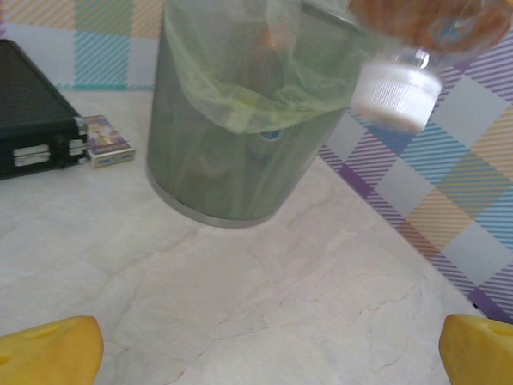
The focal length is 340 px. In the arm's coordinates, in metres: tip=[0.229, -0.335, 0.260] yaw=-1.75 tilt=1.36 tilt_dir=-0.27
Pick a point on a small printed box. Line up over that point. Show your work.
Small printed box: pixel (110, 154)
Where the gripper would land: below the image
Error right in the image ≈ -0.137 m
Error up in the image ≈ 0.336 m
Image right, in the arm's axes = (cos(yaw), sin(yaw)) = (cos(-1.75), sin(-1.75)) = (-0.178, -0.984)
Image up, in the arm's axes = (-sin(yaw), cos(yaw)) = (0.984, -0.178)
Move = error right × image right + error up × image up = -0.137 × (-0.178, -0.984) + 0.336 × (0.984, -0.178) = (0.355, 0.075) m
Goal = tip + move = (0.229, -0.335) + (0.355, 0.075) = (0.584, -0.260) m
Distance to move = √(0.355² + 0.075²) = 0.363 m
Already lined up (within 0.02 m)? 0.363 ≥ 0.02, so no
